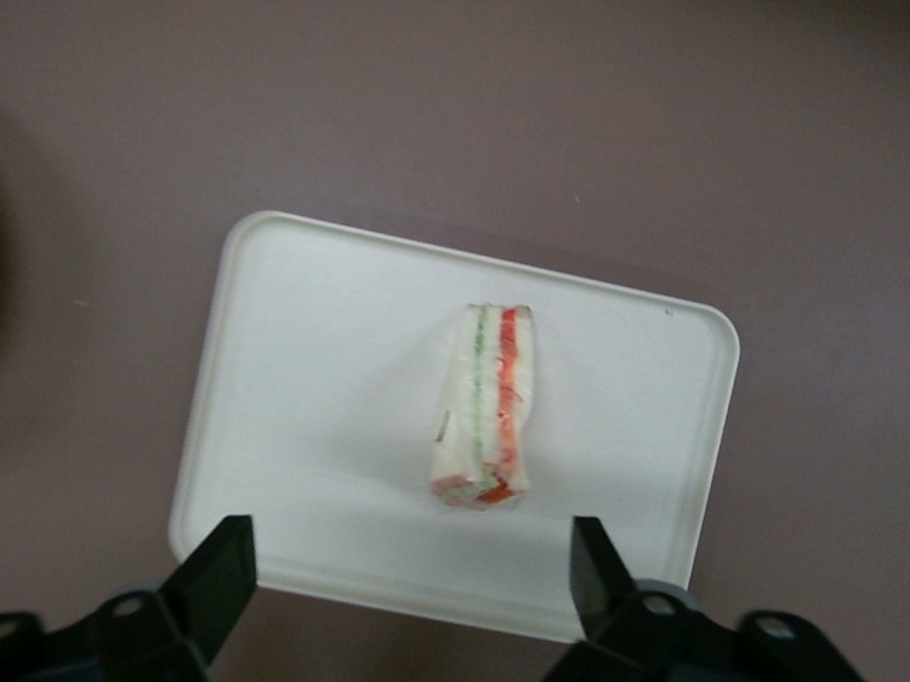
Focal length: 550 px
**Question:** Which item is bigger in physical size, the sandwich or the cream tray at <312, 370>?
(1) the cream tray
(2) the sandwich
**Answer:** (1)

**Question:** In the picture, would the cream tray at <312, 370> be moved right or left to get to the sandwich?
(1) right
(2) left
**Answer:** (1)

